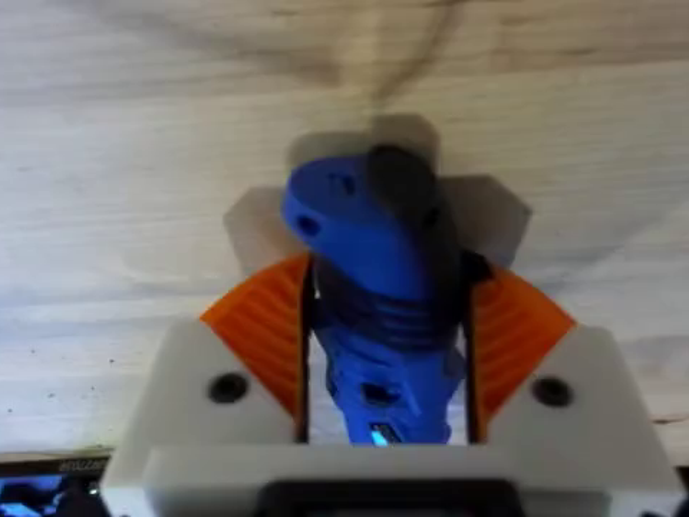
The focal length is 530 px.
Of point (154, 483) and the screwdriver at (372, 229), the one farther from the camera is the screwdriver at (372, 229).
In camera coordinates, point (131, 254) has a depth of 8 inches.
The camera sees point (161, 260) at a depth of 8 inches.
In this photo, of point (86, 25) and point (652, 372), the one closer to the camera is point (86, 25).
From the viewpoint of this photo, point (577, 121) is 6 inches away.
